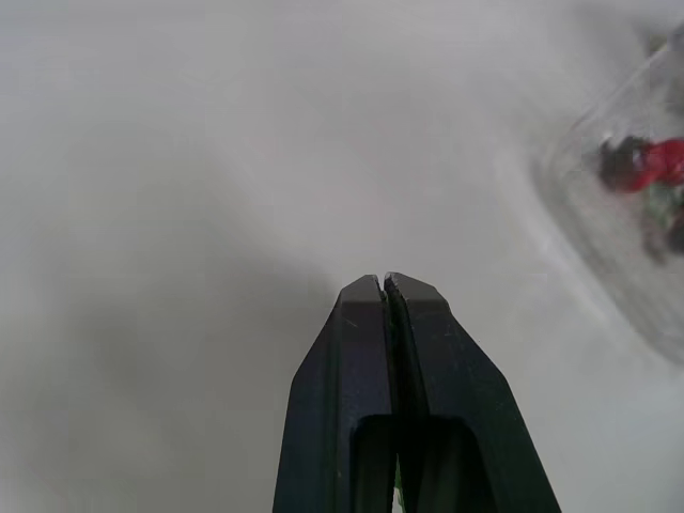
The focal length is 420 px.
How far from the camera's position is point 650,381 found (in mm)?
184

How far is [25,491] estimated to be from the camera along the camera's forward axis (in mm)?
83

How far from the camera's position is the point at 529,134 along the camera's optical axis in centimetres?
22.6

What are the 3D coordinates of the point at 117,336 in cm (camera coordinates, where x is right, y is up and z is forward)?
(-5.6, -2.0, 10.3)

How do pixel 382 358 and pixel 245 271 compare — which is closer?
pixel 382 358

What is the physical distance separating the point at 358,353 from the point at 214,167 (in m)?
0.09

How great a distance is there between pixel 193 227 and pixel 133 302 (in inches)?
1.08

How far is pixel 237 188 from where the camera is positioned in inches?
5.29

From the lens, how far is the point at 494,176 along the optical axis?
19.8cm

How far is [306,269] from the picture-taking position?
0.13 metres

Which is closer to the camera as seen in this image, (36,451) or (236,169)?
(36,451)

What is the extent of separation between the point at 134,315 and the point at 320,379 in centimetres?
6.6

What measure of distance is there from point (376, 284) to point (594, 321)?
0.14 meters

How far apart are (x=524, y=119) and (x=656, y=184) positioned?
9.8cm

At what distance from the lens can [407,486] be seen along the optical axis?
0.211ft

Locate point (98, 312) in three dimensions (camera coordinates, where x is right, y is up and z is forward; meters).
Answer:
(-0.061, -0.014, 0.103)

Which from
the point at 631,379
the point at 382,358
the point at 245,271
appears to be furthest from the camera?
the point at 631,379

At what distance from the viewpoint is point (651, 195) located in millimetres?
247

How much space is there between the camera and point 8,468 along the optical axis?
0.275 feet

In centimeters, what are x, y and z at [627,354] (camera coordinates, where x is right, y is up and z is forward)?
(12.6, -4.4, 18.6)

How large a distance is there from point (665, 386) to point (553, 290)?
0.224 feet

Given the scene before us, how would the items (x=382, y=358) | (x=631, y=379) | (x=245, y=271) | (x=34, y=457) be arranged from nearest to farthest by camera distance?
(x=382, y=358) → (x=34, y=457) → (x=245, y=271) → (x=631, y=379)
